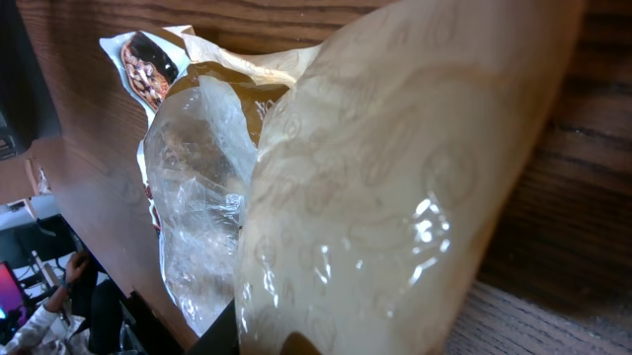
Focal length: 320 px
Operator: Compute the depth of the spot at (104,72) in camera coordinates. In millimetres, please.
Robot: Roughly 229 millimetres from the viewpoint.
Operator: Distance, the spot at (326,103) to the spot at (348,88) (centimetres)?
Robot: They're about 0.7 centimetres apart.
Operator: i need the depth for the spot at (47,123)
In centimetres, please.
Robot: I'd say 37.3 centimetres.
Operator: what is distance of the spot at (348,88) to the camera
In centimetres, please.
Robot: That's 8.7 centimetres.
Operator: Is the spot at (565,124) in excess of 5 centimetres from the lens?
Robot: yes
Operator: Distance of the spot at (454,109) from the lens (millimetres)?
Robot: It's 73 millimetres away.
